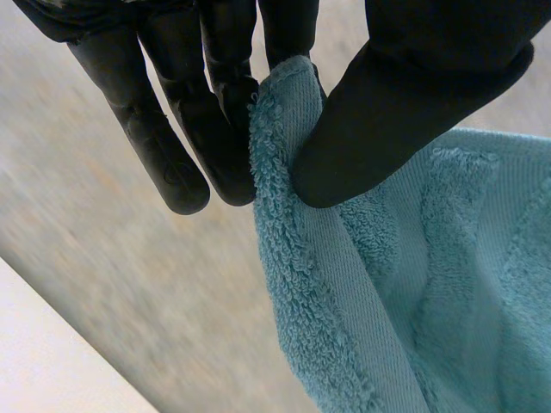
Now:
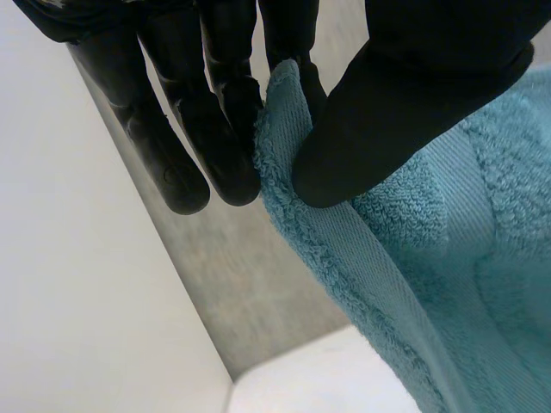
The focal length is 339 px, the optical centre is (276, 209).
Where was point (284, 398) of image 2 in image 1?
out of view
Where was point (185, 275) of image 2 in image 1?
[160, 401]
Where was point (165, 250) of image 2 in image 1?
[128, 384]
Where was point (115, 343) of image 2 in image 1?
out of view
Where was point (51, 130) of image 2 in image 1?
out of view
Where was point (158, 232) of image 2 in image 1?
[114, 365]
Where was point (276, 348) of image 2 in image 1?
out of view
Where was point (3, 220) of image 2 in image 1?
out of view
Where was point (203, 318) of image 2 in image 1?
out of view
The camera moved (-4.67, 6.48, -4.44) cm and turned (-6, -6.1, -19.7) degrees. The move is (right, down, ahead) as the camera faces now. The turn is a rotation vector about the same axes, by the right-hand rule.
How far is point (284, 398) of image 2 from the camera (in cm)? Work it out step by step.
Same point in image 1: out of view, so can't triangulate
Estimated depth ≈ 55.3 cm
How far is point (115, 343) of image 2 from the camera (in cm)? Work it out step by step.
Same point in image 1: out of view, so can't triangulate
Estimated depth ≈ 41.9 cm
